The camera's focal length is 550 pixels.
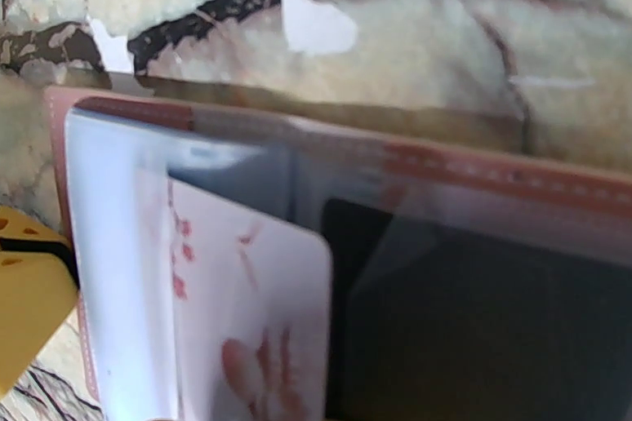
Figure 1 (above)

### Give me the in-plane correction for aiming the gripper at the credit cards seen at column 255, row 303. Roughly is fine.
Left by 1 mm and up by 19 mm.

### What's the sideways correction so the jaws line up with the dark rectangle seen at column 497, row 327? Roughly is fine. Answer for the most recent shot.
Right by 31 mm.

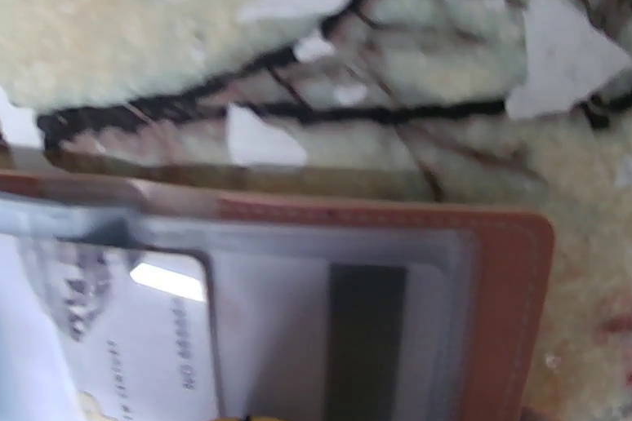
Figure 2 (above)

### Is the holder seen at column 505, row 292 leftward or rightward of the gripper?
Right.

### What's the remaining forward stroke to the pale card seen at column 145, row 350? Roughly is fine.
~14 mm.

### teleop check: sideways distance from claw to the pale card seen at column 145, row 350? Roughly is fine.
Left by 24 mm.

